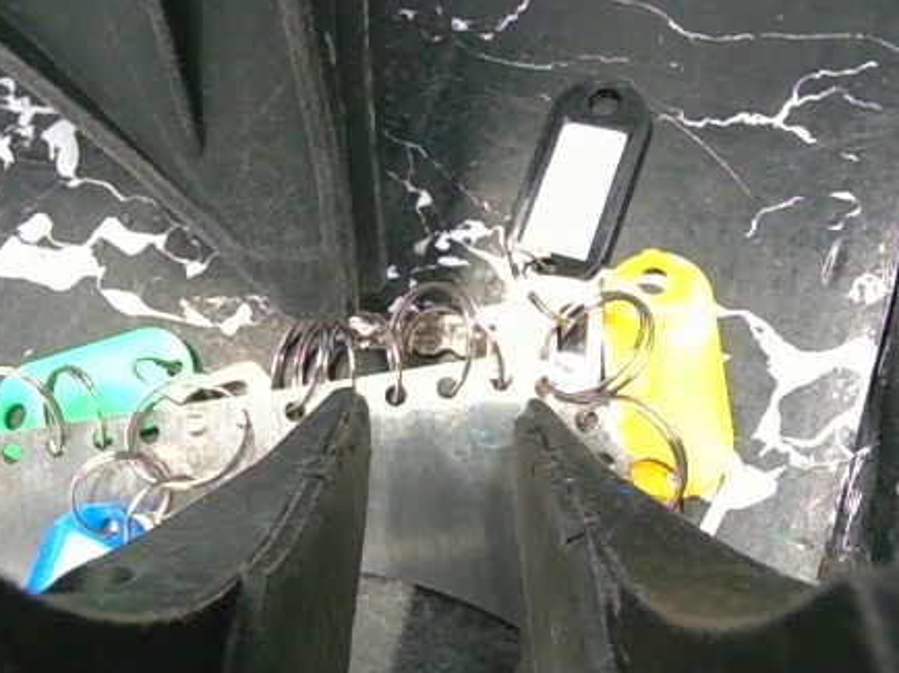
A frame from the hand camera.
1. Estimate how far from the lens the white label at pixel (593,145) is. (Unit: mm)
192 millimetres
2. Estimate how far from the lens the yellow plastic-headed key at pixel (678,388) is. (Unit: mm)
170 millimetres
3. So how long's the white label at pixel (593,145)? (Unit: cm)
3.0 centimetres
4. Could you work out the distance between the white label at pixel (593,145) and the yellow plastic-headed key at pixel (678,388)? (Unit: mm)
56 millimetres
